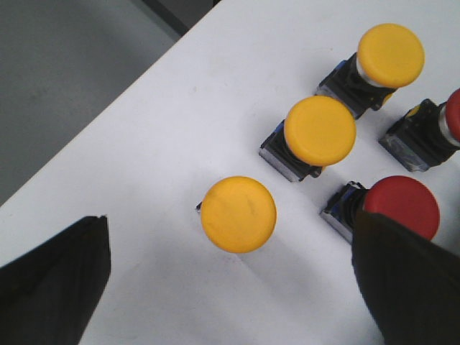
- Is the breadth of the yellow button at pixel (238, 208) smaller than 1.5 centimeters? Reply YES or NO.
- NO
